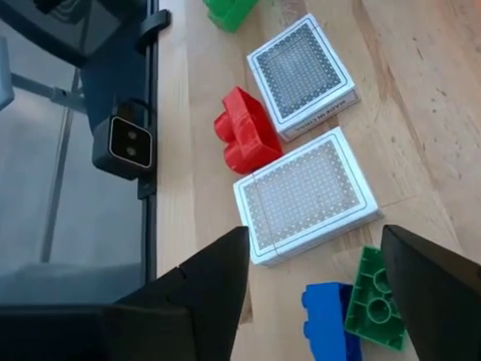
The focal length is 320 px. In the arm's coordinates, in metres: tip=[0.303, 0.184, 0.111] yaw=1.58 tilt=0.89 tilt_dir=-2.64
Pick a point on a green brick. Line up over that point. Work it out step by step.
Green brick: at (374, 302)
Where the gripper would land: (389, 271)
Error right in the picture ≈ -0.005 m
Error up in the picture ≈ -0.018 m
Picture right, in the arm's axes = (cos(yaw), sin(yaw)) = (cos(1.58), sin(1.58)) = (-0.009, 1.000)
Picture up, in the arm's axes = (-sin(yaw), cos(yaw)) = (-1.000, -0.009)
Move = error right × picture right + error up × picture up = -0.005 × (-0.009, 1.000) + (-0.018) × (-1.000, -0.009) = (0.018, -0.005) m
Goal = tip + move = (0.303, 0.184) + (0.018, -0.005) = (0.321, 0.179) m
Distance to move = √(0.018² + (-0.005)²) = 0.019 m
Already lined up (within 0.02 m)? 0.019 < 0.02, so yes
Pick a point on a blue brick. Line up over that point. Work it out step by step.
Blue brick: at (327, 318)
Where the gripper would land: (389, 271)
Error right in the picture ≈ -0.028 m
Error up in the picture ≈ -0.026 m
Picture right, in the arm's axes = (cos(yaw), sin(yaw)) = (cos(1.58), sin(1.58)) = (-0.009, 1.000)
Picture up, in the arm's axes = (-sin(yaw), cos(yaw)) = (-1.000, -0.009)
Move = error right × picture right + error up × picture up = -0.028 × (-0.009, 1.000) + (-0.026) × (-1.000, -0.009) = (0.026, -0.028) m
Goal = tip + move = (0.303, 0.184) + (0.026, -0.028) = (0.329, 0.156) m
Distance to move = √(0.026² + (-0.028)²) = 0.038 m
Already lined up (within 0.02 m)? 0.038 ≥ 0.02, so no
